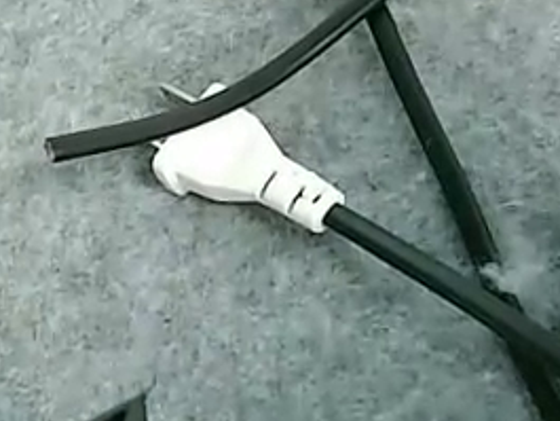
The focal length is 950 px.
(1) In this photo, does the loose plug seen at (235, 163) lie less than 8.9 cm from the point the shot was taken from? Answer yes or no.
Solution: no
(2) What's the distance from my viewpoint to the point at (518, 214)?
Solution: roughly 0.194 m
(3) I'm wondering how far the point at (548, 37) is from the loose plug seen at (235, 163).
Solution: roughly 0.072 m
